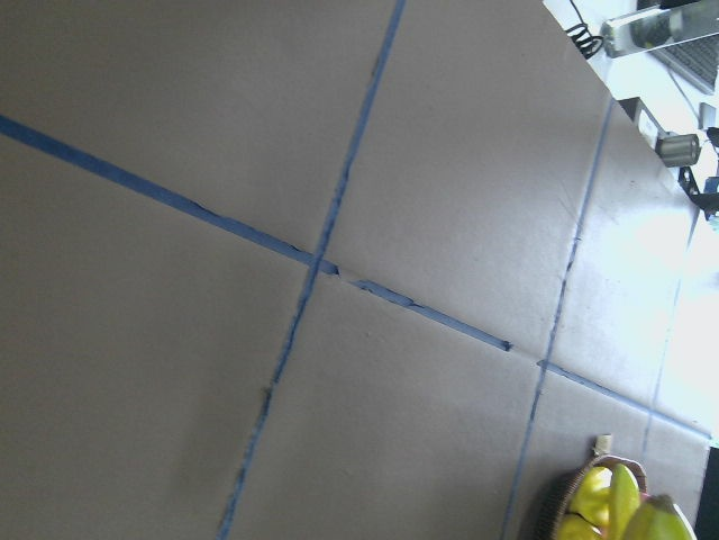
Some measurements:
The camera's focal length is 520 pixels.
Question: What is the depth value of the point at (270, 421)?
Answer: Approx. 409 mm.

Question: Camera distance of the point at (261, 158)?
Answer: Approx. 391 mm.

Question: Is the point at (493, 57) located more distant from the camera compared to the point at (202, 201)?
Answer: Yes.

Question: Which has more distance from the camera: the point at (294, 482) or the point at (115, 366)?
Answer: The point at (294, 482).

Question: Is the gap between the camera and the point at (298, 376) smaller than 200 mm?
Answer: No.

